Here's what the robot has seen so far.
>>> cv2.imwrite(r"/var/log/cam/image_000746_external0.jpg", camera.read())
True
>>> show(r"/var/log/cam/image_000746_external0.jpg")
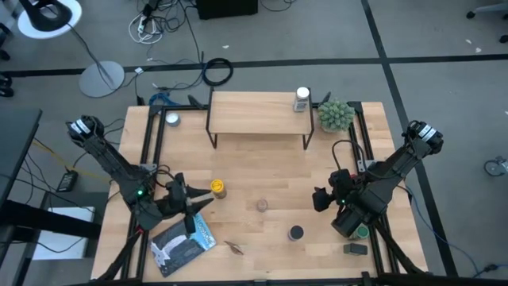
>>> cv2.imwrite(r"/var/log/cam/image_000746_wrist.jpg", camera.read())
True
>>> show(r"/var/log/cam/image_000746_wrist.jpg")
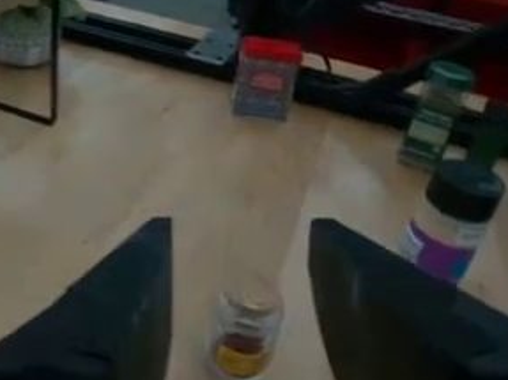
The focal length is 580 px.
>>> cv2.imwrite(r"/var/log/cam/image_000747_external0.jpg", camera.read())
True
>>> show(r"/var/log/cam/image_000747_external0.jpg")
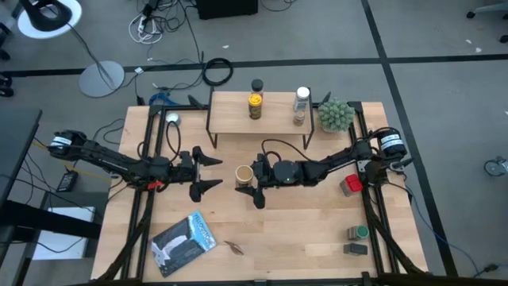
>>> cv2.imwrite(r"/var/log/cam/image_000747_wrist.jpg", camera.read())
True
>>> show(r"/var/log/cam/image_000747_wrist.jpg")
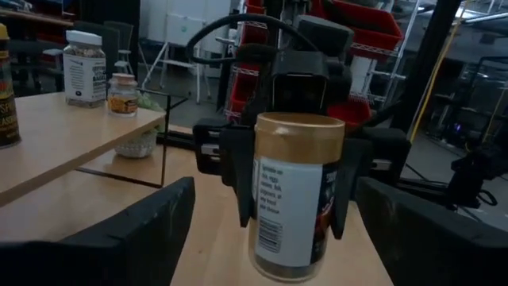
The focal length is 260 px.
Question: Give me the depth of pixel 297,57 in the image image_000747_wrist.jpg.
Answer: 212 millimetres

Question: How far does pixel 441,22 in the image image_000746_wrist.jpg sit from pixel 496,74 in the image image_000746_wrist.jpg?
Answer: 261 millimetres

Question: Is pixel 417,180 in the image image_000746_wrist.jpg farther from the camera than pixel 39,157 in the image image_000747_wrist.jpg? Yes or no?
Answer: yes

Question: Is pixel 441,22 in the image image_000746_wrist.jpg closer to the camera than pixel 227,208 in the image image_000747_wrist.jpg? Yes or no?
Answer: no

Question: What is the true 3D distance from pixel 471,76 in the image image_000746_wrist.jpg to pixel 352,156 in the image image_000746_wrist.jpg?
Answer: 137 millimetres

